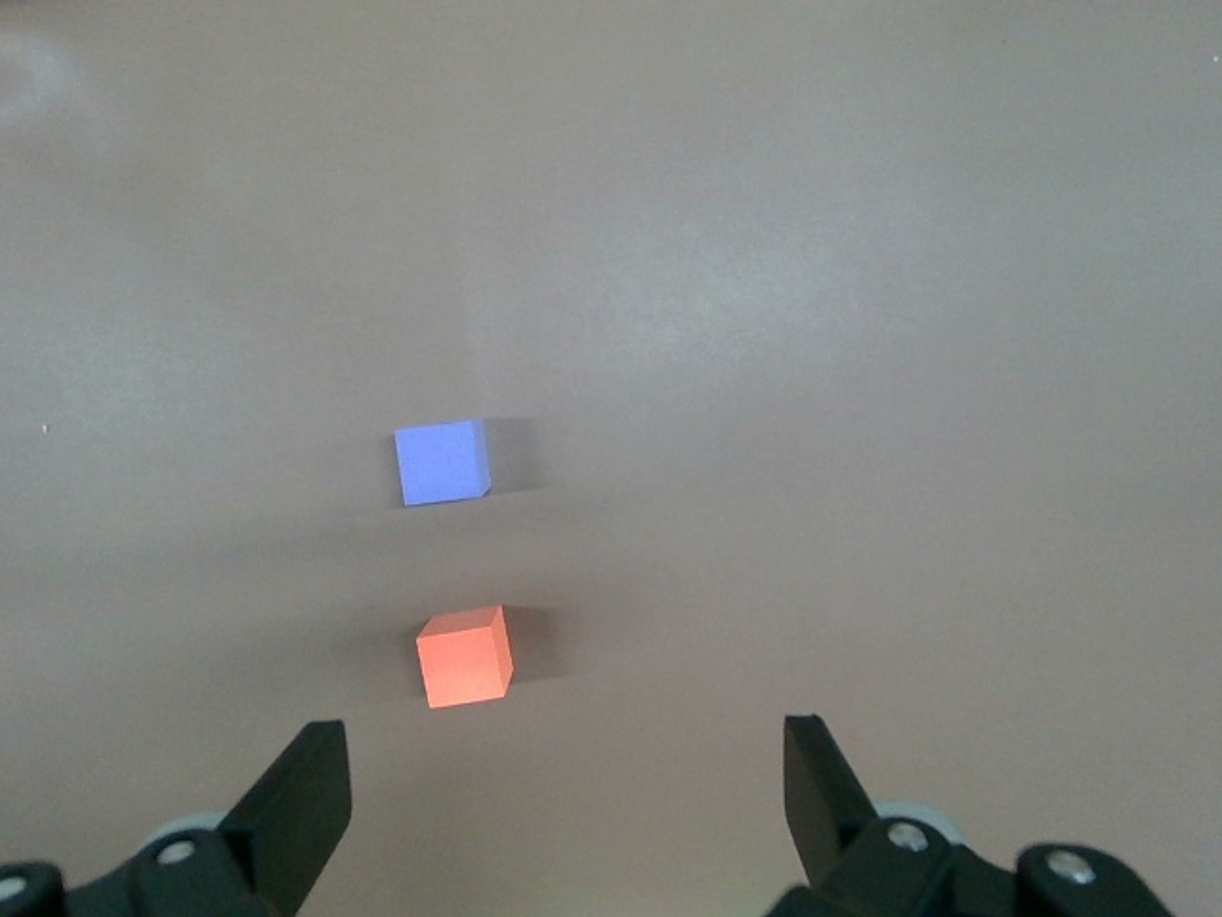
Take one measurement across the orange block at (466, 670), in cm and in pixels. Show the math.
Actual size ≈ 7.6 cm
Opposite edges: (457, 612), (472, 702)
Size in the image = √((472 − 457)² + (702 − 612)²) = 91 px
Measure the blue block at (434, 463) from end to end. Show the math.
Actual size ≈ 6.7 cm
Opposite edges: (399, 468), (486, 457)
Size in the image = √((486 − 399)² + (468 − 457)²) = 88 px
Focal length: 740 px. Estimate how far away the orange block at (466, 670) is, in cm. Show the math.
Distance = focal length × actual size / size in the image = 740 × 7.6 / 91 = 61.8 cm
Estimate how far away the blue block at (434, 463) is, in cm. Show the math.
Distance = focal length × actual size / size in the image = 740 × 6.7 / 88 = 56.3 cm
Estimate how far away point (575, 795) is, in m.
0.669
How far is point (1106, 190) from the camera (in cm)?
61.1
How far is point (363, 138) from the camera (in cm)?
60.5
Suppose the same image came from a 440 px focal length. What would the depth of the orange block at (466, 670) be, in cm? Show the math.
Distance = focal length × actual size / size in the image = 440 × 7.6 / 91 = 36.7 cm
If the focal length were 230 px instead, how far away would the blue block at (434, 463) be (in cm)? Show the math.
Distance = focal length × actual size / size in the image = 230 × 6.7 / 88 = 17.5 cm
